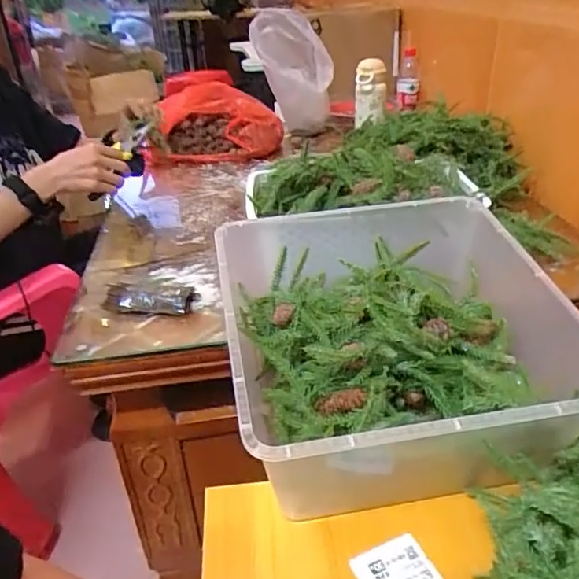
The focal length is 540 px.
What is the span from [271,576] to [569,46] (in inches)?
40.75

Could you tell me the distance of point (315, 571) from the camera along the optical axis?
1.396 feet

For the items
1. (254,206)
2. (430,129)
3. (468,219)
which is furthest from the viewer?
(430,129)

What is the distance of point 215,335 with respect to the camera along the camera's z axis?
65.1 centimetres

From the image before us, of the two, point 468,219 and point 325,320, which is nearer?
point 325,320

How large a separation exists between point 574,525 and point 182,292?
0.51 m

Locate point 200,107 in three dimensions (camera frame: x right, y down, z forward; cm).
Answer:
(-23.8, -48.9, 144.8)

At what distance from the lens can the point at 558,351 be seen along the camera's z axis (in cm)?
79.7

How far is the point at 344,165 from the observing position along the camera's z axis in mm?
728

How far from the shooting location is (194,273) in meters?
0.80

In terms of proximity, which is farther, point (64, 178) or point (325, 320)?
point (64, 178)

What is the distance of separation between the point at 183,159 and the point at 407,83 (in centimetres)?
79.5

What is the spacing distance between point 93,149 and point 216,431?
475 millimetres

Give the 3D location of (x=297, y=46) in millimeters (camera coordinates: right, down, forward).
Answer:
(22, -647, 1432)

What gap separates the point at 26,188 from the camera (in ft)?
2.68

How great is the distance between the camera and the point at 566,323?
2.507 feet

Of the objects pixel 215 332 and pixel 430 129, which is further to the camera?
pixel 430 129

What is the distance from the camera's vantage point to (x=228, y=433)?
768mm

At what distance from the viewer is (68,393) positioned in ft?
4.48

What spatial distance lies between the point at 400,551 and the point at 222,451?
386 millimetres

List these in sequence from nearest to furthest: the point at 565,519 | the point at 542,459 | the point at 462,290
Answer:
the point at 565,519 < the point at 542,459 < the point at 462,290

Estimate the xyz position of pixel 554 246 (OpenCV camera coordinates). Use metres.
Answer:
(0.400, -0.065, 0.814)

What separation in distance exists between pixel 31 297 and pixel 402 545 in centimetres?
70.9
